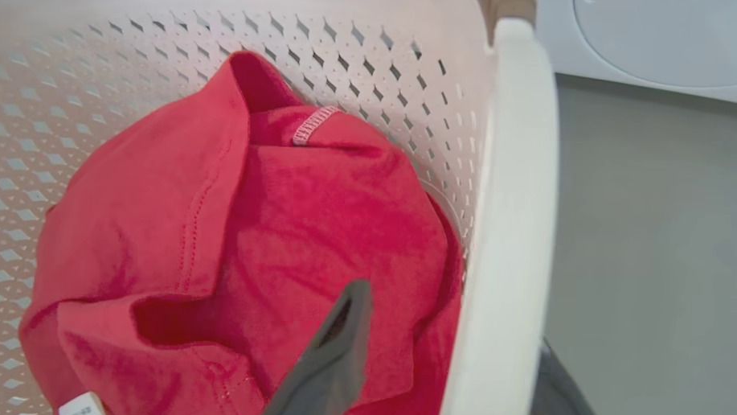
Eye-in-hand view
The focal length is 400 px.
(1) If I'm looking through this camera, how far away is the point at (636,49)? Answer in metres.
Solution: 0.214 m
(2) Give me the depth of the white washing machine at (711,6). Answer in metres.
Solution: 0.172 m
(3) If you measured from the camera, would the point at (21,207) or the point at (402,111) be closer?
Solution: The point at (402,111)
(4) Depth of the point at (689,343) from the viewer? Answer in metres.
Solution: 0.177 m
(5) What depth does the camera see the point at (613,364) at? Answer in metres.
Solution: 0.186 m
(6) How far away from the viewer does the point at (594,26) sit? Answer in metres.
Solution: 0.214 m
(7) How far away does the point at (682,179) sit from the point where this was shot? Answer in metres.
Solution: 0.206 m
